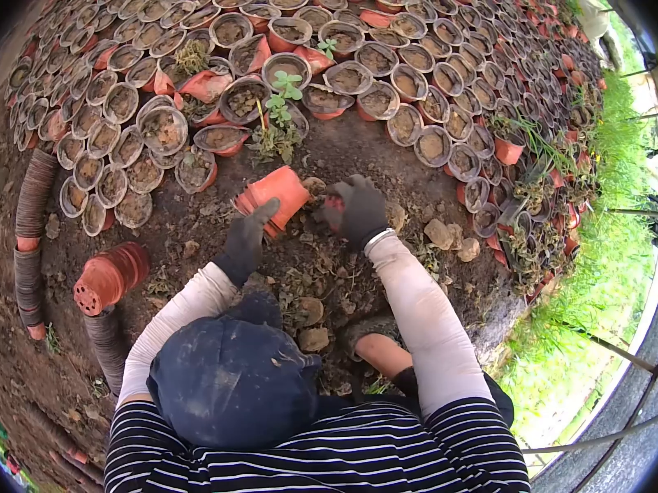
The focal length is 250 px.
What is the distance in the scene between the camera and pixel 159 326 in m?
0.27

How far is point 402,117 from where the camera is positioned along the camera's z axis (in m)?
0.52

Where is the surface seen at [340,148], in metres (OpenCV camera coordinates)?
(0.026, -0.219, 0.539)

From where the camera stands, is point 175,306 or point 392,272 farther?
point 392,272

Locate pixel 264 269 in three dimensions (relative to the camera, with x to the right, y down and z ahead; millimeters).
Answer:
(-133, 47, 515)

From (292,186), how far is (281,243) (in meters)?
0.18

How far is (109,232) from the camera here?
0.45 meters

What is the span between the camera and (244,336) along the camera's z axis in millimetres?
192

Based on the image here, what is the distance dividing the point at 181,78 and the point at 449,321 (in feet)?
2.22

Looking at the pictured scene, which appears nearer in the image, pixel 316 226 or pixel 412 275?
pixel 412 275

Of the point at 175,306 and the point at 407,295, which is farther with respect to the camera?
the point at 407,295

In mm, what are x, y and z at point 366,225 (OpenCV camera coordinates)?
(60, -34, 403)

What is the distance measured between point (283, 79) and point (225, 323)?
13.96 inches

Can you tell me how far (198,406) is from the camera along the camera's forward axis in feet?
0.44

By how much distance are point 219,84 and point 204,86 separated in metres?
0.04

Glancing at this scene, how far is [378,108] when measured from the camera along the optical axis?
503mm

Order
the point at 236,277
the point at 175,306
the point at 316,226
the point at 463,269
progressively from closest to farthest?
the point at 175,306
the point at 236,277
the point at 316,226
the point at 463,269

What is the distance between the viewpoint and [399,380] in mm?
500

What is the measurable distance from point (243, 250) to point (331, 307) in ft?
0.98

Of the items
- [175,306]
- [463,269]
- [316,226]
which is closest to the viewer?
[175,306]

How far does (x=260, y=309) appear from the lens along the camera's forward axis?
0.964ft

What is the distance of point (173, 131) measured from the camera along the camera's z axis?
384mm

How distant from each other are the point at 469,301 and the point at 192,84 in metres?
0.86
